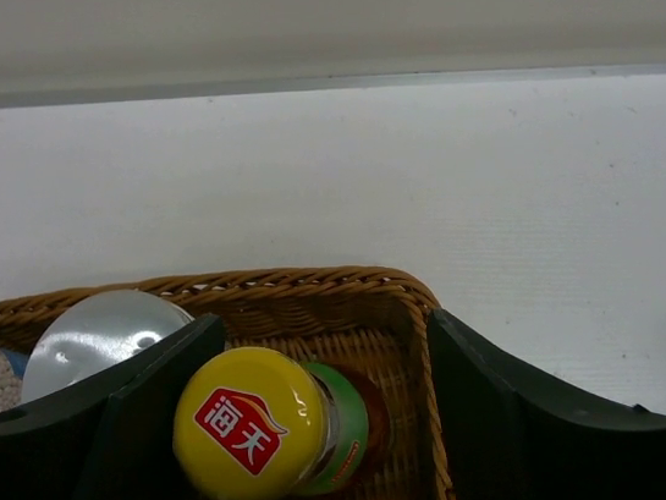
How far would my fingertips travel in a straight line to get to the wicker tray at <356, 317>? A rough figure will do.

~14 centimetres

